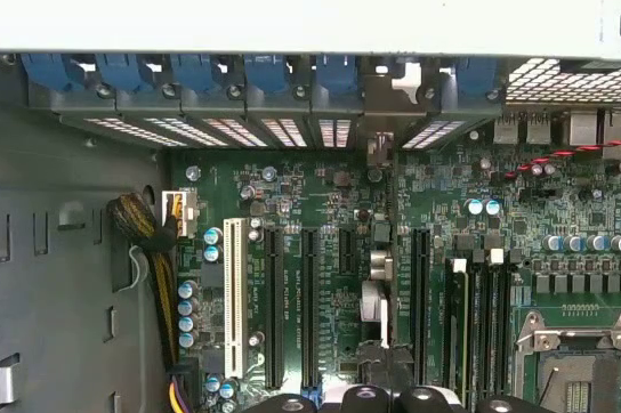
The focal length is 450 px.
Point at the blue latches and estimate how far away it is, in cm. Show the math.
Pixel: (273, 72)
Edge pixels: (247, 74), (285, 74)
Size in pixels = 285 − 247 = 38 px
Actual size ≈ 1.1 cm
Depth = focal length × actual size / size in pixels = 450 × 1.1 / 38 = 13.0 cm
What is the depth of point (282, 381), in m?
0.253
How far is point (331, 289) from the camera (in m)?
0.253
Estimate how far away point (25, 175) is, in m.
0.140
